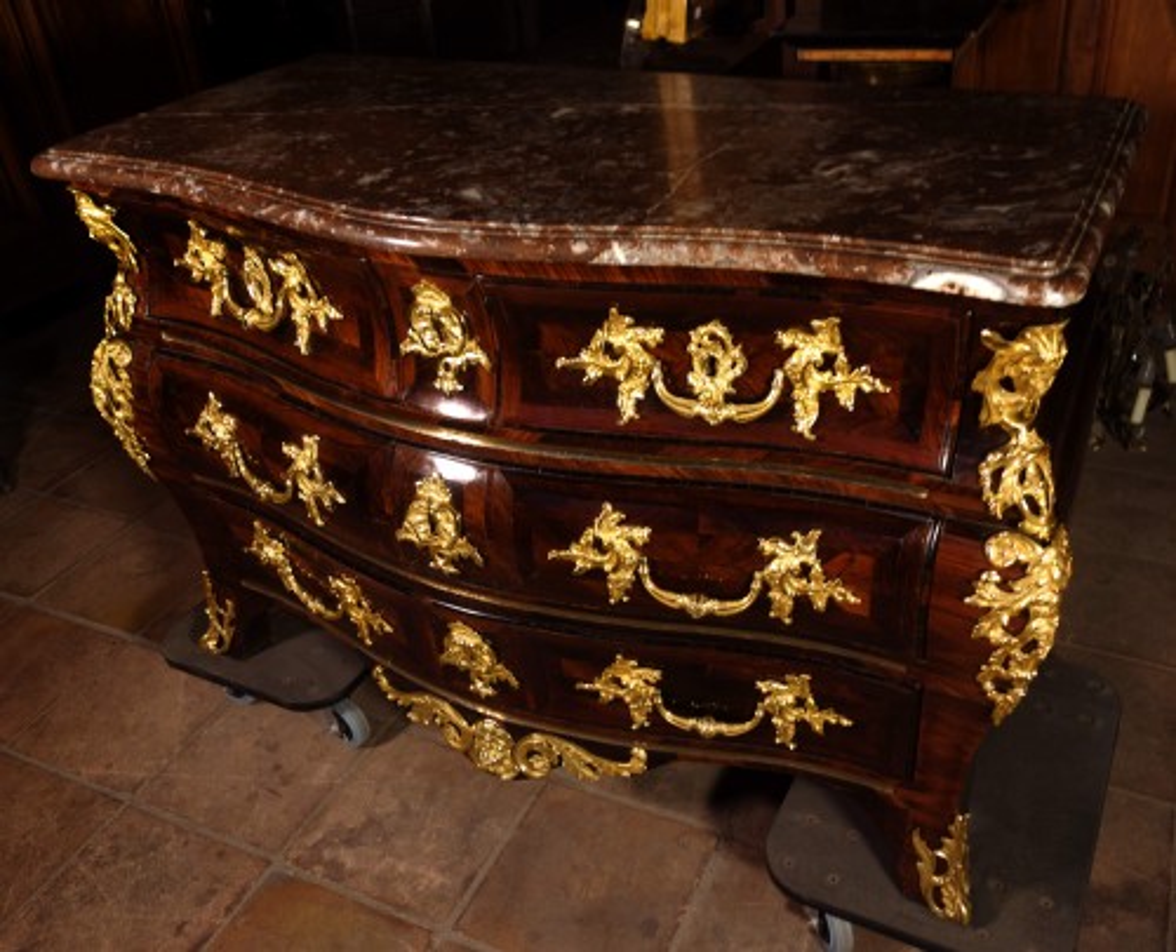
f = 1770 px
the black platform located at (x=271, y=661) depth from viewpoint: 2.72 meters
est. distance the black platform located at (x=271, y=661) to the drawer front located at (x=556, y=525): 0.82 meters
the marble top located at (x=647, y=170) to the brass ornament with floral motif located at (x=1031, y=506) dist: 0.56 meters
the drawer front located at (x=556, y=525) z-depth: 2.08 meters
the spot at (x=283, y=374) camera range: 2.23 meters
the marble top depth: 1.99 meters
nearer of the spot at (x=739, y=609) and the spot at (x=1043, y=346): The spot at (x=1043, y=346)
